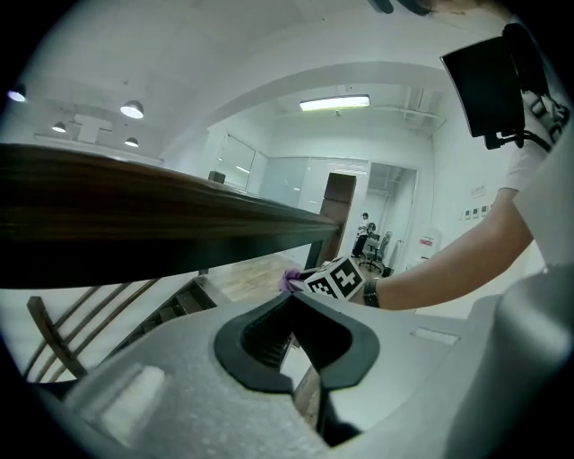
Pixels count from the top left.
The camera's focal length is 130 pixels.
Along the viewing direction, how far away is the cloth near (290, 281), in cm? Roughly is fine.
35 cm
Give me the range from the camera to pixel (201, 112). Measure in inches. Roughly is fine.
64 in
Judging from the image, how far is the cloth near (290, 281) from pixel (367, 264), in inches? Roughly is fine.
160 in
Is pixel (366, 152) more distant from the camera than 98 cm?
Yes
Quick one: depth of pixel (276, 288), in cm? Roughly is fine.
171 cm
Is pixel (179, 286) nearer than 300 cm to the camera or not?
Yes
